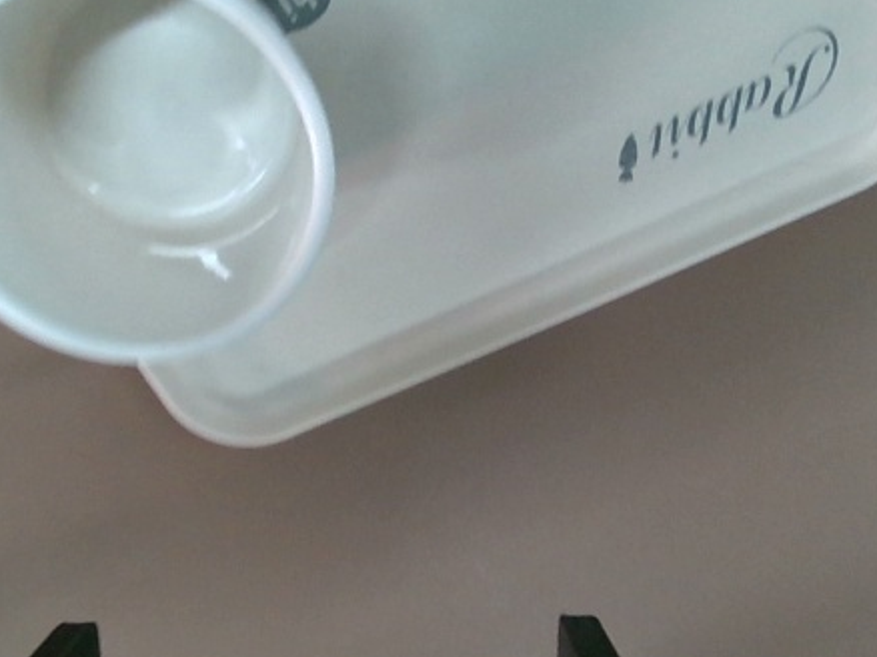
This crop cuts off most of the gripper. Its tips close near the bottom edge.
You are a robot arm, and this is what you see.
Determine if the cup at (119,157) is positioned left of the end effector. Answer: Yes
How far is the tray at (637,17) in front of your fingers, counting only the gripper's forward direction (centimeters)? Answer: About 11.0 cm
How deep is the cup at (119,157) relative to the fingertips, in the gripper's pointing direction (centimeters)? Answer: About 10.4 cm
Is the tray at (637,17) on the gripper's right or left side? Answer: Right
